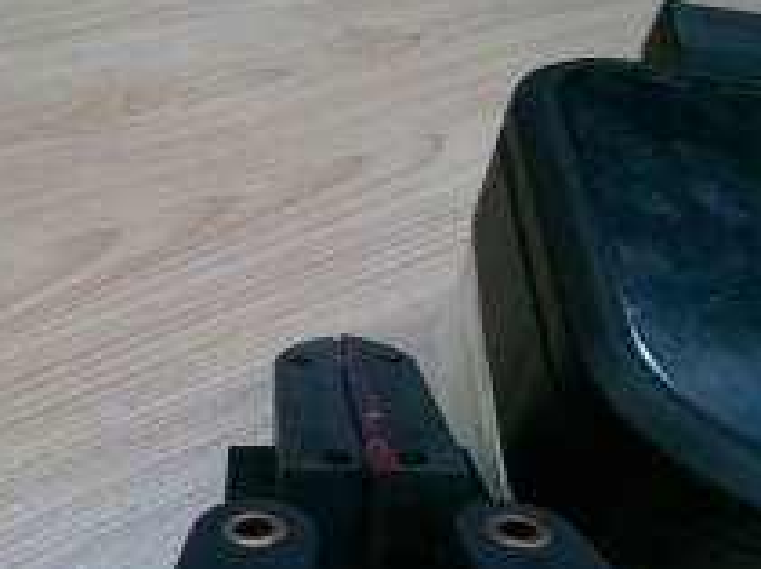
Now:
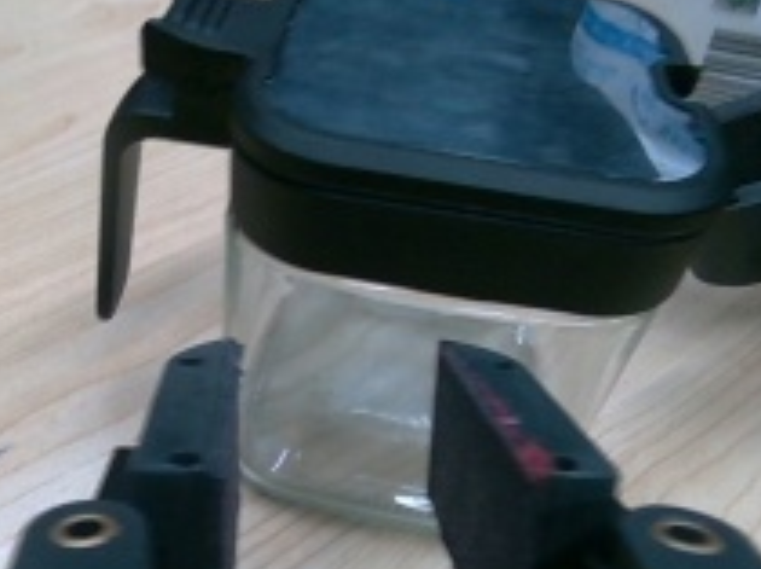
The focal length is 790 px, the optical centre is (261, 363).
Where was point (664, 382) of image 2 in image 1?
out of view
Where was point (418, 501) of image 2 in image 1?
out of view
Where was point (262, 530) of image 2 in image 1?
out of view
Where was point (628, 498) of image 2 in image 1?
out of view
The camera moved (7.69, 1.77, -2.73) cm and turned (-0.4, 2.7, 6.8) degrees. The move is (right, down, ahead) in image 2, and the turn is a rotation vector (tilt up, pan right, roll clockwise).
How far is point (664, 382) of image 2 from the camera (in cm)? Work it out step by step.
Match in image 1: out of view, so can't triangulate
Depth ≈ 20.2 cm
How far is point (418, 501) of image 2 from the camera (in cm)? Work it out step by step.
Match in image 1: out of view, so can't triangulate
Depth ≈ 16.2 cm
